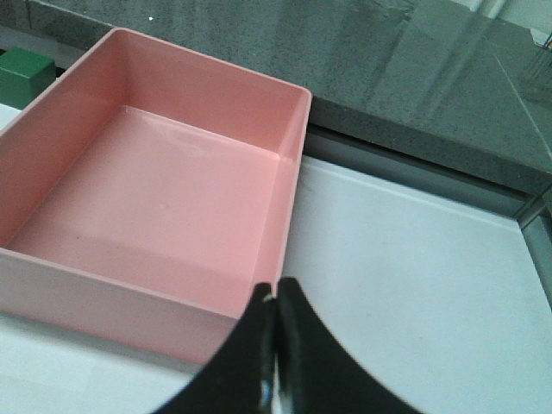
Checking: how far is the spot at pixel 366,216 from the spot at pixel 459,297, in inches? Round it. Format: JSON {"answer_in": 5}
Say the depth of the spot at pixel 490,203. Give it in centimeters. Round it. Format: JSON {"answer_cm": 61}
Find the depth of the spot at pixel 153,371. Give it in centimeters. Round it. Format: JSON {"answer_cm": 34}
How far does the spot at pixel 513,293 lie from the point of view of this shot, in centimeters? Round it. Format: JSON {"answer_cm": 52}
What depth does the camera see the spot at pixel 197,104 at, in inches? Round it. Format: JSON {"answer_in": 21}
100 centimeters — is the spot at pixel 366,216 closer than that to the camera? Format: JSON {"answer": true}
